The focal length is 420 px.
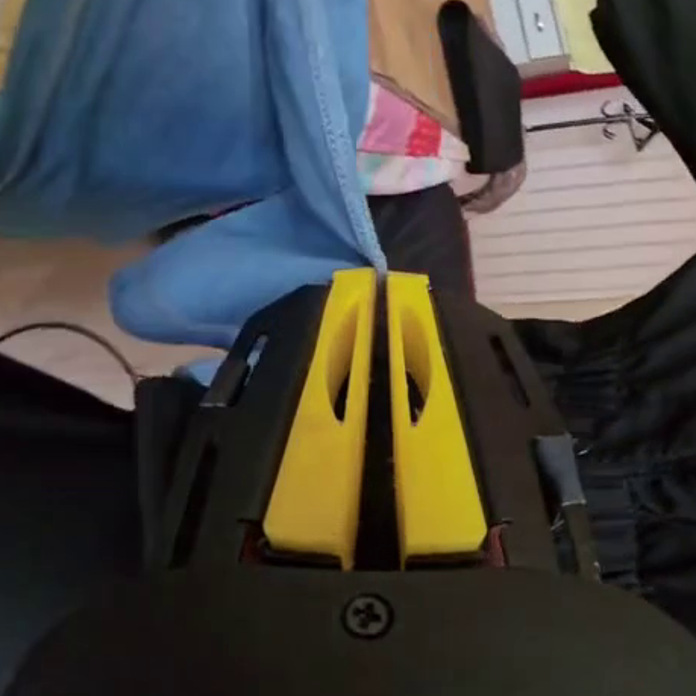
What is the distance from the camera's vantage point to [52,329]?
0.835m

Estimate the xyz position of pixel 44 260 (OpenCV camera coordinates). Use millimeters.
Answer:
(-685, -171, 810)

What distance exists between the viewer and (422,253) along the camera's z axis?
26.40 inches

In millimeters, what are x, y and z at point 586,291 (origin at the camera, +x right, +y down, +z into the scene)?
(1781, -381, 2856)

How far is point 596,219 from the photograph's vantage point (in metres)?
2.643

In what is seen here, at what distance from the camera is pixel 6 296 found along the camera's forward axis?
0.749m

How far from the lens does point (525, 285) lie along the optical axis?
305.3 cm

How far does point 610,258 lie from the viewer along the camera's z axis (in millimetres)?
2692

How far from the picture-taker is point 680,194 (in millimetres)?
2277

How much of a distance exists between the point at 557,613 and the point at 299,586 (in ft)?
0.118

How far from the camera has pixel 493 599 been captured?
52 millimetres

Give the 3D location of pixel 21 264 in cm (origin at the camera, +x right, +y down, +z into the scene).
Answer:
(-71.6, -15.3, 76.8)

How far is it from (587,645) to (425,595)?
0.024 m

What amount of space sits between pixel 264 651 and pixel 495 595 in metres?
0.032

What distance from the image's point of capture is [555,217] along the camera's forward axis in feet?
9.116
